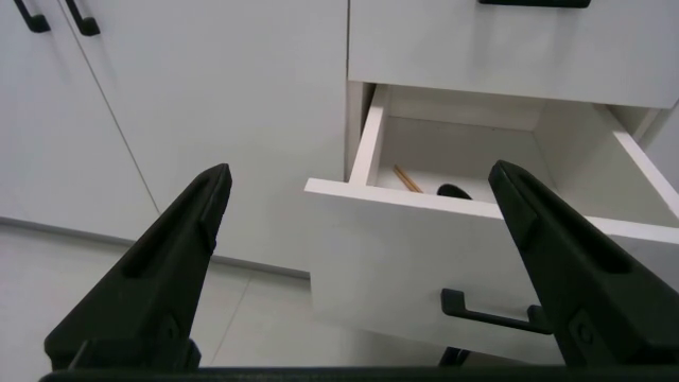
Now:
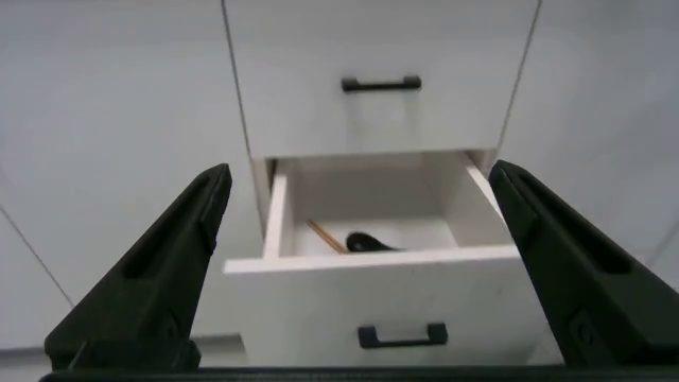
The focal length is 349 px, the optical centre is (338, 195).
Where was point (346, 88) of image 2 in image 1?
[483, 1]
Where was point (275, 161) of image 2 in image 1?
[374, 88]
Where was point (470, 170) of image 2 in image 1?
[619, 136]
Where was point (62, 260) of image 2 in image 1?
[152, 163]
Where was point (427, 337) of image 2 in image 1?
[526, 320]
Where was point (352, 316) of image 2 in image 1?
[439, 275]
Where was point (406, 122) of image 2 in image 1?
[550, 56]
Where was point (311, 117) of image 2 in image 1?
[428, 35]
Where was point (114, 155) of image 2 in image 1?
[208, 57]
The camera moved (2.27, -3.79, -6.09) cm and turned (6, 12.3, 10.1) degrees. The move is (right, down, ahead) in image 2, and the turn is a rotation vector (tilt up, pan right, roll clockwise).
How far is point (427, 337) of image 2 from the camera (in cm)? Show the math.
In image 1: (526, 320)
Lens distortion: small
Without the rotation = (526, 320) rotated by (-6, -12.3, -10.1) degrees = (464, 322)
Parallax in x = 464 - 427 = 37 px
Pixels from centre = 464 - 338 = 126 px
Depth = (focal length * move right - pixels from centre * move ahead) / parallax = (349 * 2.27 - 126 * (-6.09)) / 37 = (792.23 - (-767.34)) / 37 = 1559.57 / 37 = 42.2 cm
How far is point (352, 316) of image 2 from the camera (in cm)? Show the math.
In image 1: (439, 275)
Lens distortion: small
Without the rotation = (439, 275) rotated by (-6, -12.3, -10.1) degrees = (379, 298)
Parallax in x = 379 - 352 = 27 px
Pixels from centre = 379 - 338 = 41 px
Depth = (focal length * move right - pixels from centre * move ahead) / parallax = (349 * 2.27 - 41 * (-6.09)) / 27 = (792.23 - (-249.69)) / 27 = 1041.92 / 27 = 38.6 cm
